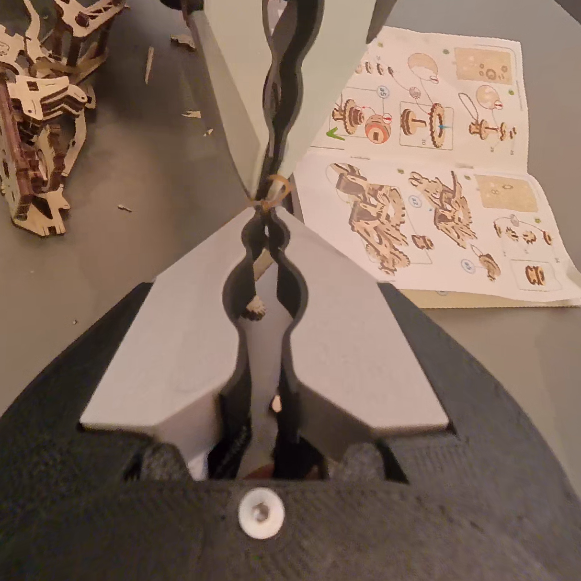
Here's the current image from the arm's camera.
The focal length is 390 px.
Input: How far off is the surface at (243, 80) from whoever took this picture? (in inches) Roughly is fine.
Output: 5
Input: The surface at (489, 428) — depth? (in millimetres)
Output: 69
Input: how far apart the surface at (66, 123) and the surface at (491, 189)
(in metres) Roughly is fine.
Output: 0.23
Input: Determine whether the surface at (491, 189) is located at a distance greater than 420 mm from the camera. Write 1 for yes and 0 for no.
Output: 0
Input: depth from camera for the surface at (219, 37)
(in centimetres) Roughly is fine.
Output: 11
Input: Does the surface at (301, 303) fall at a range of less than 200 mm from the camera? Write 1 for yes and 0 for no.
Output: 1
